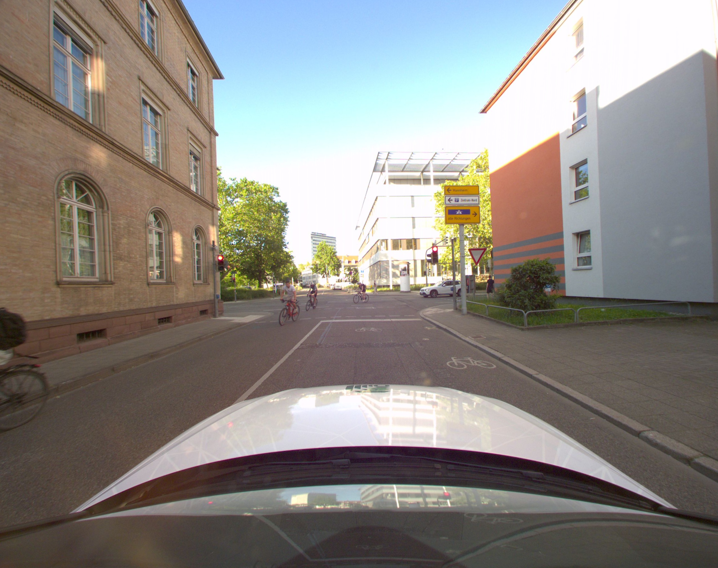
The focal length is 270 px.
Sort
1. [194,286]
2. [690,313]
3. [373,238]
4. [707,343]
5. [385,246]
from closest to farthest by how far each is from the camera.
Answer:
[707,343] < [690,313] < [194,286] < [385,246] < [373,238]

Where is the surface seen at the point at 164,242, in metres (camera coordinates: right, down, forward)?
(-7.95, -1.56, 10.68)

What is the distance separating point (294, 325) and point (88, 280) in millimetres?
6098

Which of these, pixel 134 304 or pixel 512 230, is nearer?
pixel 134 304

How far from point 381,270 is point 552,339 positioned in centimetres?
4110

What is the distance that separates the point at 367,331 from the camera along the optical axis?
8753mm

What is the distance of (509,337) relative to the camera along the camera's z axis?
22.5 feet

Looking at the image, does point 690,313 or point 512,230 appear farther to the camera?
point 512,230

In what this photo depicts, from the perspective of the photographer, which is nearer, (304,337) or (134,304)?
(304,337)

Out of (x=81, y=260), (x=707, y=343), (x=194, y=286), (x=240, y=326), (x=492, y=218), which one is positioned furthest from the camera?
(x=492, y=218)

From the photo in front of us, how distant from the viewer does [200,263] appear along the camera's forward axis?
44.8 feet

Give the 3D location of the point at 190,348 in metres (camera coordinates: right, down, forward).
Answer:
(-4.90, 1.85, 7.62)

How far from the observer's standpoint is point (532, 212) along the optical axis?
1364cm

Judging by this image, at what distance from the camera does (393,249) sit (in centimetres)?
5202

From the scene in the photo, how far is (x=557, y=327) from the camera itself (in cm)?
750

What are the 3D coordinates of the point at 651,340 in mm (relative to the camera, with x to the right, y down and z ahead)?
(5991, 1200, 5604)

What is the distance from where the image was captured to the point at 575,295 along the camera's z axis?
11.3m

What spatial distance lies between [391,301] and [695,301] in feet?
51.3

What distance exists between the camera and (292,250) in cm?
6486

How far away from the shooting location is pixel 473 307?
38.7 ft

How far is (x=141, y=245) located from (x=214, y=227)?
5.77 meters

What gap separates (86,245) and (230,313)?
33.9 ft

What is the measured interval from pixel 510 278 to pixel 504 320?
152cm
